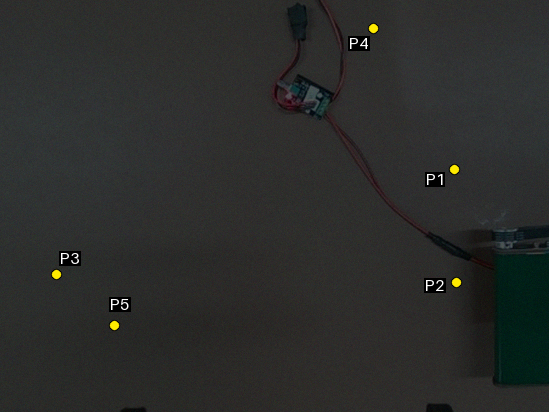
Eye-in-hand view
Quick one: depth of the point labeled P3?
63.1 centimeters.

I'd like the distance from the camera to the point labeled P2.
55.7 centimeters, roughly.

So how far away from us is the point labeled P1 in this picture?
Around 54.6 centimeters.

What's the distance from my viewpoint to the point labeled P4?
Around 54.7 centimeters.

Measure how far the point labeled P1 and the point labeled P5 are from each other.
47.4 centimeters

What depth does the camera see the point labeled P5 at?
Maybe 62.6 centimeters.

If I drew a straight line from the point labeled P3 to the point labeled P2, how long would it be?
It's about 51.0 centimeters.

